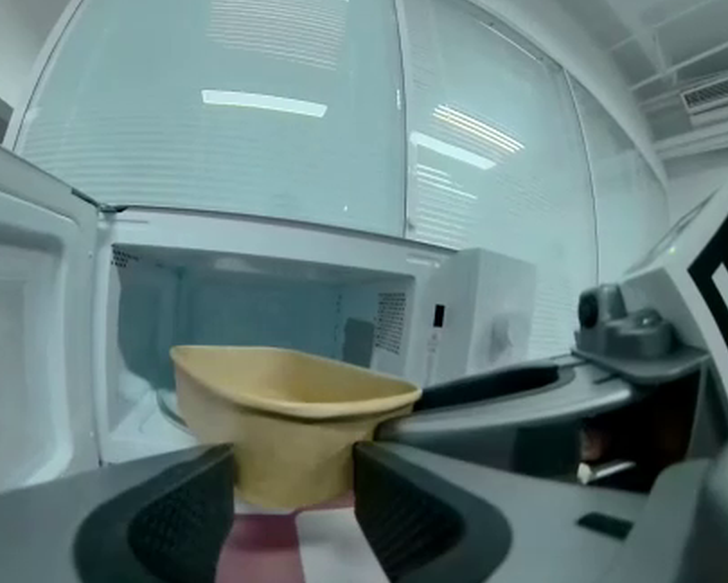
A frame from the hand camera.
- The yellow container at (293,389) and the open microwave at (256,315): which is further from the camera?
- the open microwave
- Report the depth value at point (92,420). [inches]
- 5.3 in
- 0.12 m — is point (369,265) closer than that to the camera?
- no
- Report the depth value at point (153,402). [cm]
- 22.6 cm
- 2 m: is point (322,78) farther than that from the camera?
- no
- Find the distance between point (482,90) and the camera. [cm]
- 88.4 cm
